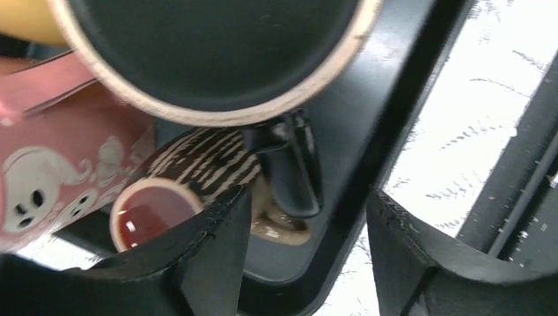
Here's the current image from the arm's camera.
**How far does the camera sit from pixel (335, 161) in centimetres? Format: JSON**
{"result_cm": 22.6}

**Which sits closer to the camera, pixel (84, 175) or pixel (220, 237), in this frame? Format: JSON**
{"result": "pixel (220, 237)"}

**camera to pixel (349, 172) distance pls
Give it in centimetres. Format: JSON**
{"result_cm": 22.6}

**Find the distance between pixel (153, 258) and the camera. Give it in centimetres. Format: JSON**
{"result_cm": 7.8}

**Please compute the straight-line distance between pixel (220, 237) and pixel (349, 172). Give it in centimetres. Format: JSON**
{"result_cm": 14.1}

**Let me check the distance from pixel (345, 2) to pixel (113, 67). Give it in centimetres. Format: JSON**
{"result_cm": 7.3}

